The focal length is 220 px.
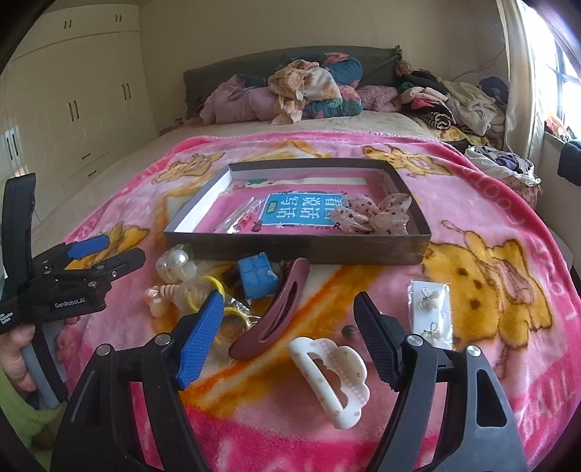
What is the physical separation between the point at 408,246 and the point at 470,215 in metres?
0.194

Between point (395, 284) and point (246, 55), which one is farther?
point (246, 55)

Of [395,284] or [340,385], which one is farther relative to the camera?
[395,284]

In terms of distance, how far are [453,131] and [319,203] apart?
4.884 feet

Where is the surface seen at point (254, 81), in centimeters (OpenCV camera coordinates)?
(-30.0, -135.3, 156.9)

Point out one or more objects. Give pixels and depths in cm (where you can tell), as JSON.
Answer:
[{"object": "shallow dark cardboard box", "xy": [291, 249], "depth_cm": 22.2}, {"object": "earring card", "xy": [432, 312], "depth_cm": 14.8}, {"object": "bed", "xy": [363, 122], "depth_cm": 94.9}, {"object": "pink bear-print fleece blanket", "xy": [490, 232]}]

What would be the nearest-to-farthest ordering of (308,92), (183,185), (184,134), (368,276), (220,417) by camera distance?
(220,417) < (368,276) < (183,185) < (308,92) < (184,134)

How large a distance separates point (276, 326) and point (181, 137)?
143.8 centimetres

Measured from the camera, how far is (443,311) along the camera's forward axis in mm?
146

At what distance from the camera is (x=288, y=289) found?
0.179m

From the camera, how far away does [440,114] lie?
1068mm

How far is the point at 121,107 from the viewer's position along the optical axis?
5.594ft

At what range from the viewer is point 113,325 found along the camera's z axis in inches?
7.19

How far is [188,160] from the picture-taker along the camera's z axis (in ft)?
2.017

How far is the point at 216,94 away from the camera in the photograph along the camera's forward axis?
1.511m

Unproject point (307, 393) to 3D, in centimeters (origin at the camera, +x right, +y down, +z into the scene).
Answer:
(1.4, 11.4, 13.6)

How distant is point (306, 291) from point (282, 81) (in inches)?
48.36

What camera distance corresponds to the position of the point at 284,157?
0.515m
